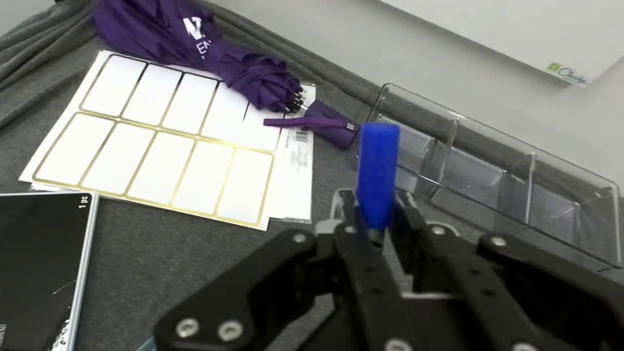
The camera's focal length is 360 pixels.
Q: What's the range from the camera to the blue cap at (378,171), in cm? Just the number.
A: 15.6
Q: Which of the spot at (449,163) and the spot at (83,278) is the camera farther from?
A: spot at (449,163)
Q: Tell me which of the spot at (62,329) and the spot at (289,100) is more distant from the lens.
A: spot at (289,100)
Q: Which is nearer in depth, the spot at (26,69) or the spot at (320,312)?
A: spot at (320,312)
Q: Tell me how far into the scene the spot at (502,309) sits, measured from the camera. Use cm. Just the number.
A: 8.1
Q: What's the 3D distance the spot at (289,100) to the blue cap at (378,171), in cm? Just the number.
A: 34.6
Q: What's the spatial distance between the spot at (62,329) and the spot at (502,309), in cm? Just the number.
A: 37.4
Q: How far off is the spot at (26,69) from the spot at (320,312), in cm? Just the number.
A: 47.8
